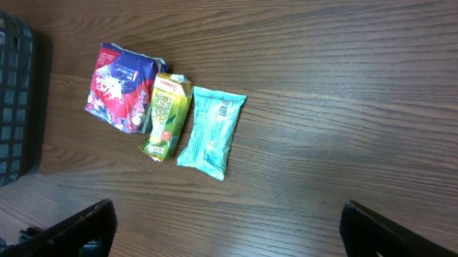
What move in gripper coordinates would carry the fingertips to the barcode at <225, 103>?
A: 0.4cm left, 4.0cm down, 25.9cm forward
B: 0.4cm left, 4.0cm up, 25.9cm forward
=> A: 0.4cm left, 4.0cm down, 25.9cm forward
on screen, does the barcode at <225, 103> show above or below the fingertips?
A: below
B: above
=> B: above
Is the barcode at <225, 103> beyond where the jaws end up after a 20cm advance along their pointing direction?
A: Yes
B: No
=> A: Yes
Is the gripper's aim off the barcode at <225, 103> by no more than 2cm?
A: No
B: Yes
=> A: No
